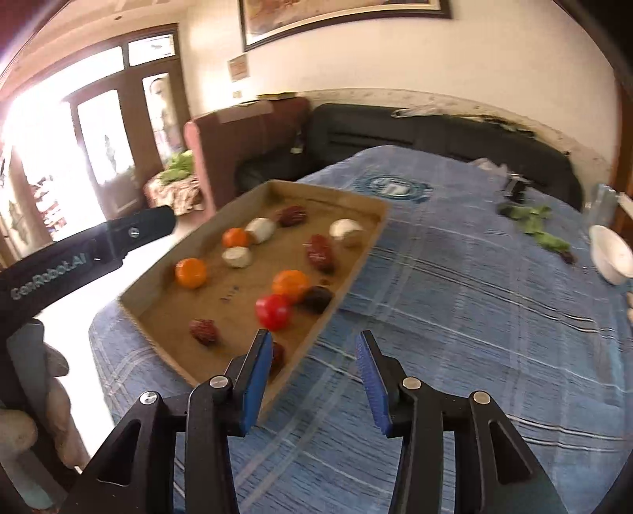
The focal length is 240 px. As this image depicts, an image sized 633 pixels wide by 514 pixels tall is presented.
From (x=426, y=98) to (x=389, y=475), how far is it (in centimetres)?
175.1

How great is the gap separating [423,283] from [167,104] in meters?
3.61

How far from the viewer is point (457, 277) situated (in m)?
0.25

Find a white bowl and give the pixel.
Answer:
[611,253]

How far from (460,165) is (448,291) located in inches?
21.42

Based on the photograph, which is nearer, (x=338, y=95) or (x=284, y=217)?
(x=284, y=217)

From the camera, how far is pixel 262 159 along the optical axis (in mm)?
1467

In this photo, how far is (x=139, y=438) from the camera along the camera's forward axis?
4.3cm

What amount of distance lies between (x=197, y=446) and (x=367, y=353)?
73mm

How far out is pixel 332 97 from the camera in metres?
1.52

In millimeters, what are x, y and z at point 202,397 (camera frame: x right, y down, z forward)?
(-35, 40, 65)

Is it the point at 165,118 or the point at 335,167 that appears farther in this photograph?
the point at 165,118

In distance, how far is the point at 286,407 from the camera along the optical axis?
0.16 metres

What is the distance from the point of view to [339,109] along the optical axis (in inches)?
54.65

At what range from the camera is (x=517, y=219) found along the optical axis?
0.34 metres

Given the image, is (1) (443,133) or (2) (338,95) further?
(2) (338,95)

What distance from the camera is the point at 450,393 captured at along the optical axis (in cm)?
15.5

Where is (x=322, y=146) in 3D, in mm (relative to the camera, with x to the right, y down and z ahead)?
(68, -883, 1526)
